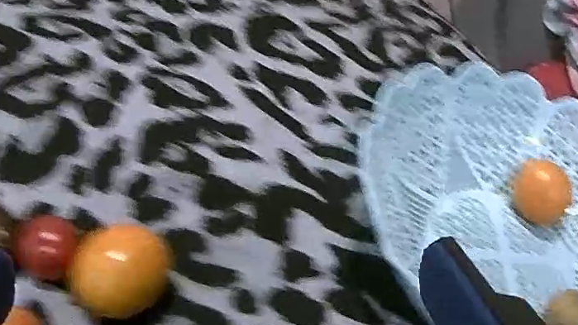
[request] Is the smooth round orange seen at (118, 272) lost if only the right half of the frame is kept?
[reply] yes
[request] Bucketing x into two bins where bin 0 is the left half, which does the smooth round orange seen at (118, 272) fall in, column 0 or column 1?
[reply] column 0
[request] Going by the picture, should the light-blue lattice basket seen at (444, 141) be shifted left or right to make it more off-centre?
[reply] right
